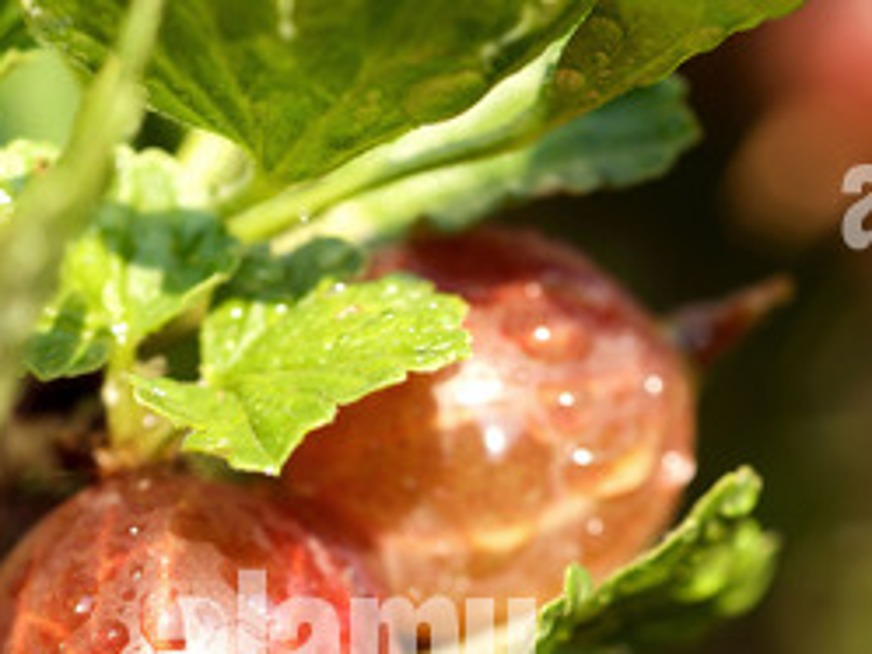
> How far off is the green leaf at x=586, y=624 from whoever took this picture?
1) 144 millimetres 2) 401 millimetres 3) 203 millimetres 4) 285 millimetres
1
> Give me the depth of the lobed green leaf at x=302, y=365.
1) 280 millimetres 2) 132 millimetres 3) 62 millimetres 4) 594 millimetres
2
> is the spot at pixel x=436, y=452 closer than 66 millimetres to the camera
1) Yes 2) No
2
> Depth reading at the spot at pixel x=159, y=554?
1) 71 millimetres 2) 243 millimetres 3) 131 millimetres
3
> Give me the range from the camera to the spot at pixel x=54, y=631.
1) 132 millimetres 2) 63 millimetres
1
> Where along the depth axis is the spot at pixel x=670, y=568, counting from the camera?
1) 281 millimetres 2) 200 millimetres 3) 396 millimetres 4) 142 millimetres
4
